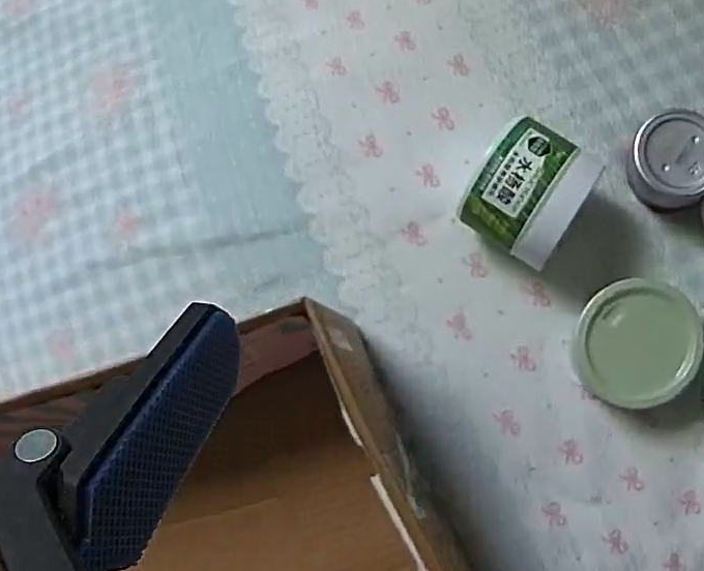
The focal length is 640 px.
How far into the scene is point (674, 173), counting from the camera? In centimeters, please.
~30.8 cm.
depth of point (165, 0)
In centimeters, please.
~44.2 cm.
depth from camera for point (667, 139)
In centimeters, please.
~31.0 cm.
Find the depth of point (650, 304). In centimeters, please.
~30.1 cm.
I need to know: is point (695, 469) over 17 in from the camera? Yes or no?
No.
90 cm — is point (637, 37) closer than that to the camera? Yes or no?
Yes.
